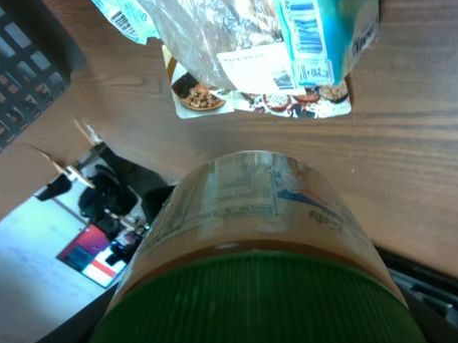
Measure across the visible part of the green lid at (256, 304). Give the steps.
Actual size ≈ 5.7 cm
Endpoints: (119, 304), (402, 304)
Size in pixels = 402 - 119 = 283 px
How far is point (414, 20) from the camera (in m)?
0.159
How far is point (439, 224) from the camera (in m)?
0.261
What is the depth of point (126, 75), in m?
0.429
